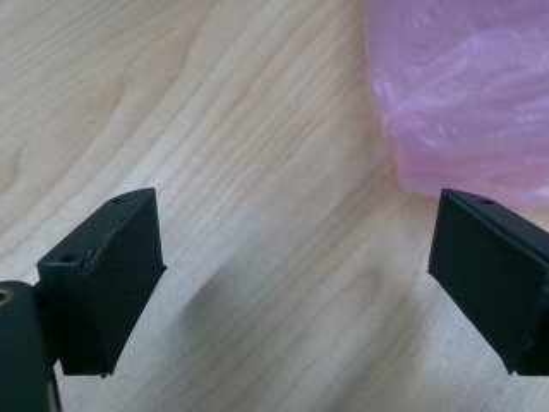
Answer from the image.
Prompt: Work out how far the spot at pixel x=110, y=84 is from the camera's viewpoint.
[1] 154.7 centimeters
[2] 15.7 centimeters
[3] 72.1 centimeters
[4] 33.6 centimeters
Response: [2] 15.7 centimeters

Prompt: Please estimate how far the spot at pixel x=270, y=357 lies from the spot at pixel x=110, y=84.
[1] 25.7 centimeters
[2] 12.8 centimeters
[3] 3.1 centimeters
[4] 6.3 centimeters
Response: [2] 12.8 centimeters

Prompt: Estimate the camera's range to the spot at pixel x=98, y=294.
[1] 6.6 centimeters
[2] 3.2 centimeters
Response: [1] 6.6 centimeters

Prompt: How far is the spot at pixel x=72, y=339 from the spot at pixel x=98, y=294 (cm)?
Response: 1.0 centimeters.

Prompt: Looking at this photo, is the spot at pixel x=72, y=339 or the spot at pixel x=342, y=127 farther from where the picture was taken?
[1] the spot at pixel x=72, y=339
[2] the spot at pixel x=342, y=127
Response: [2] the spot at pixel x=342, y=127

